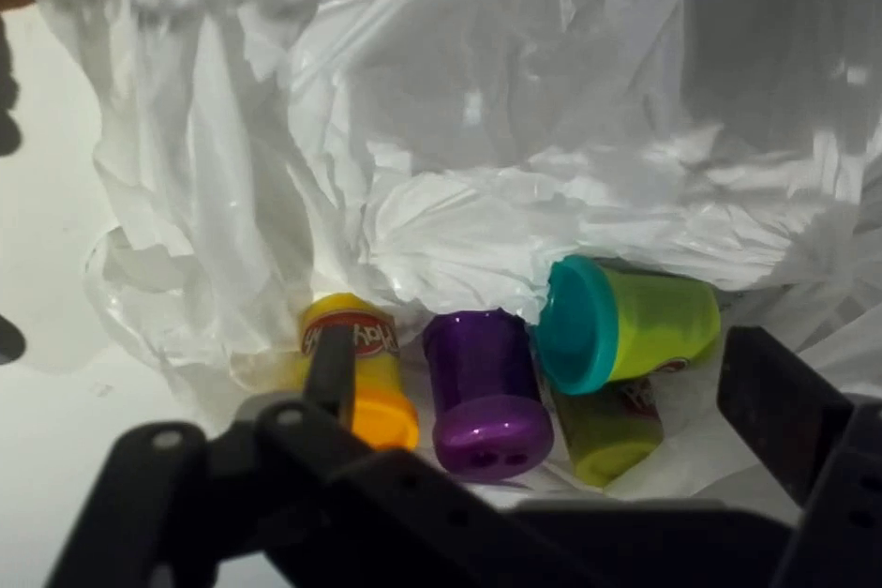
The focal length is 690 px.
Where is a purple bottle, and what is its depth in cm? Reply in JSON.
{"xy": [485, 373], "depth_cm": 25.6}
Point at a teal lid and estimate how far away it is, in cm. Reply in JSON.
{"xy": [576, 325], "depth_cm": 24.7}
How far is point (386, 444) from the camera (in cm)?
25.4
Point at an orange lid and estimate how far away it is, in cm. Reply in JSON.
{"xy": [384, 419], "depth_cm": 24.2}
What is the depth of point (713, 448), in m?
0.239
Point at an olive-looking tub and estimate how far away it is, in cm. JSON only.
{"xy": [609, 446], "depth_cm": 25.6}
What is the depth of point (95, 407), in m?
0.325
